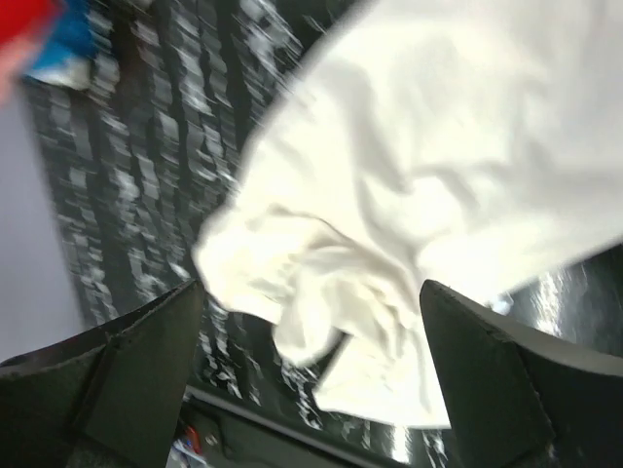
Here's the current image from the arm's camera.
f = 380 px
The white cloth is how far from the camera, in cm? 28.8 cm
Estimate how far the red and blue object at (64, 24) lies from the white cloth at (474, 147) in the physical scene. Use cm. 48.5 cm
